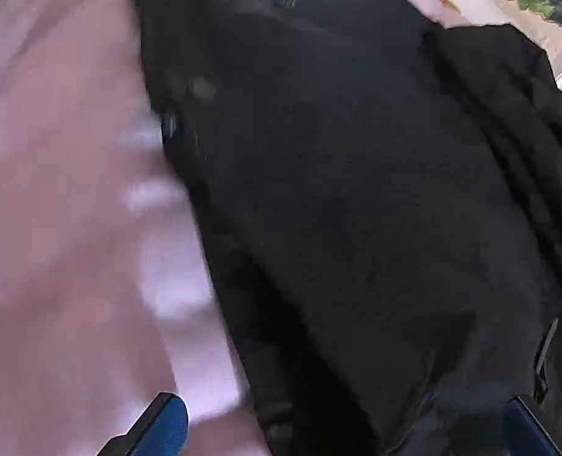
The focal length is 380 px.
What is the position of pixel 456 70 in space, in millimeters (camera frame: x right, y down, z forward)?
(196, -195, 384)

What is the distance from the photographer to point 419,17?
14.86 inches

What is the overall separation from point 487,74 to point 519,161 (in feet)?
0.45

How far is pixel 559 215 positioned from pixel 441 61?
226 millimetres

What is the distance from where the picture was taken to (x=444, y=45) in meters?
0.39

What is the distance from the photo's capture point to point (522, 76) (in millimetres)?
430

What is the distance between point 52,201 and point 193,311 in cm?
8.0

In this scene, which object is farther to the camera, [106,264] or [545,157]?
[545,157]

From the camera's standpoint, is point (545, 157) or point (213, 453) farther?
point (545, 157)

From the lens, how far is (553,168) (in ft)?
1.10

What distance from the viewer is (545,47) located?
603 mm

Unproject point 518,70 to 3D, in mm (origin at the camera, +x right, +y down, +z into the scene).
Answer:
(329, -248, 438)

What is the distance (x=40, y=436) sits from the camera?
94 mm

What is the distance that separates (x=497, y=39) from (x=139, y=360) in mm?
603

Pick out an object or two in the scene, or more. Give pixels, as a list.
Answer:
- jacket [383, 227]

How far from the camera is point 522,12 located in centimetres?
62.7

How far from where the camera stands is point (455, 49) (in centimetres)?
39.2

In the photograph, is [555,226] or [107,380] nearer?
[107,380]
